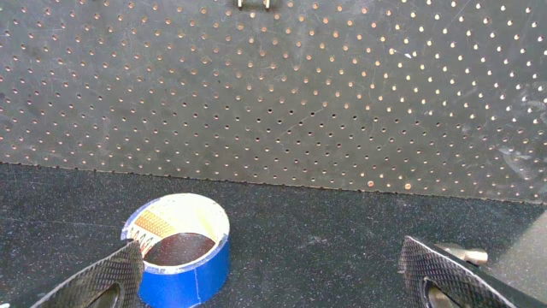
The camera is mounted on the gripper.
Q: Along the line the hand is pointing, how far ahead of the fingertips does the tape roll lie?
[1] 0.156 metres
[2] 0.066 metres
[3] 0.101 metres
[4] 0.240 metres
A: [2] 0.066 metres
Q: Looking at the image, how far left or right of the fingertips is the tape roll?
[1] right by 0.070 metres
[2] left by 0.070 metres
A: [2] left by 0.070 metres
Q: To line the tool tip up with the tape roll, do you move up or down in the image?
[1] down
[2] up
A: [1] down
